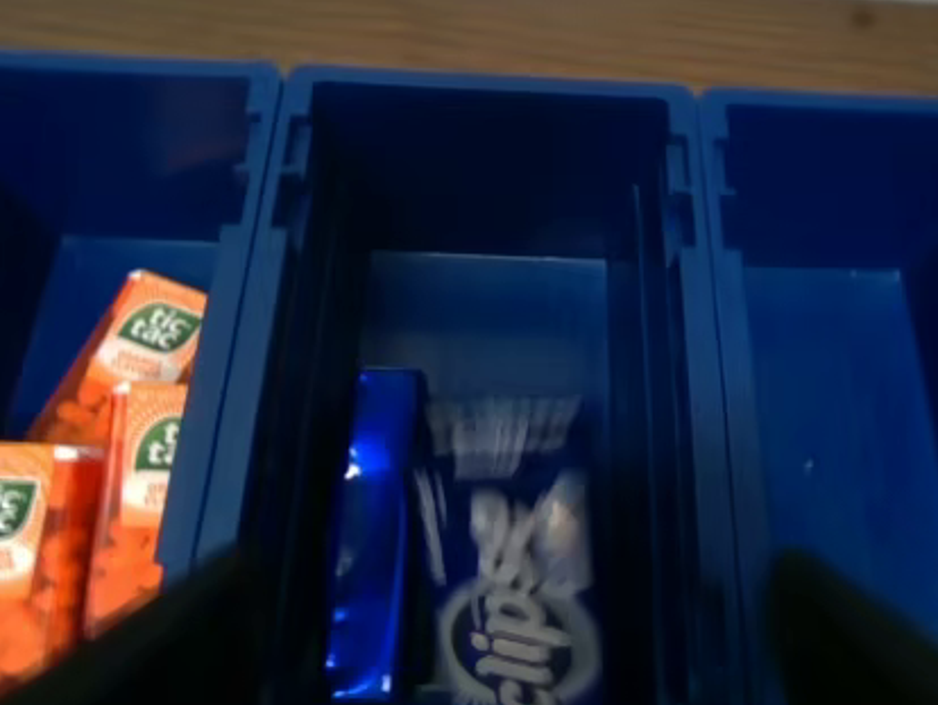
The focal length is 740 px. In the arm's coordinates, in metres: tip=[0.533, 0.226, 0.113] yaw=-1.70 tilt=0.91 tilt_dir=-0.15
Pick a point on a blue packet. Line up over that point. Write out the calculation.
Blue packet: at (485, 583)
Going straight down, the gripper lands at: (513, 592)
Error right in the image ≈ -0.006 m
Error up in the image ≈ 0.001 m
Image right, in the arm's axes = (cos(yaw), sin(yaw)) = (cos(-1.70), sin(-1.70)) = (-0.129, -0.992)
Image up, in the arm's axes = (-sin(yaw), cos(yaw)) = (0.992, -0.129)
Move = error right × image right + error up × image up = -0.006 × (-0.129, -0.992) + 0.001 × (0.992, -0.129) = (0.002, 0.006) m
New position = tip + move = (0.533, 0.226) + (0.002, 0.006) = (0.535, 0.232) m
Distance to move = √(0.002² + 0.006²) = 0.006 m
Lined up before moving (within 0.02 m)? 0.006 < 0.02, so yes
